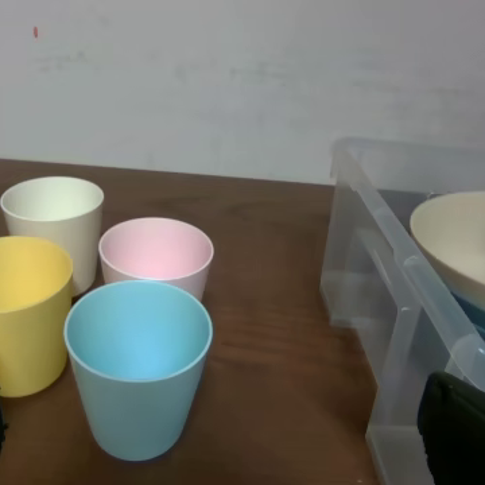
(1) For alignment with the yellow cup @ (3,280), would you move the gripper left or right?
Solution: left
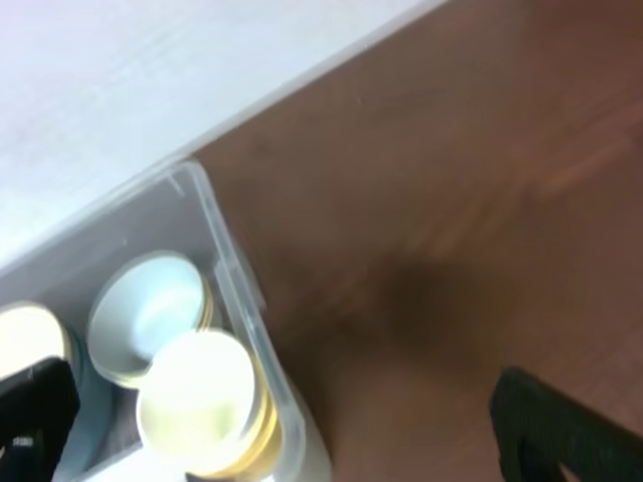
(2) For alignment with the container @ (157,216), would you move the gripper left or right?
Solution: left
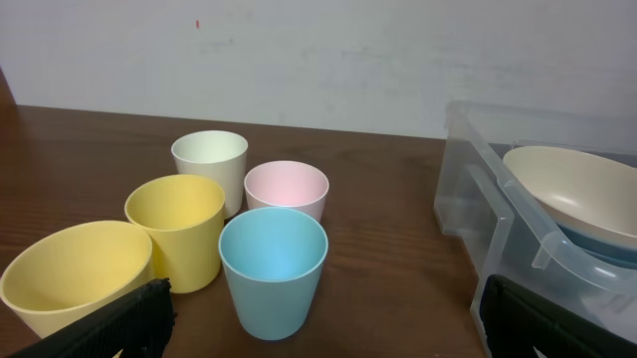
(3) For alignment with the container @ (600,284), would you move the gripper left or right?
Solution: right
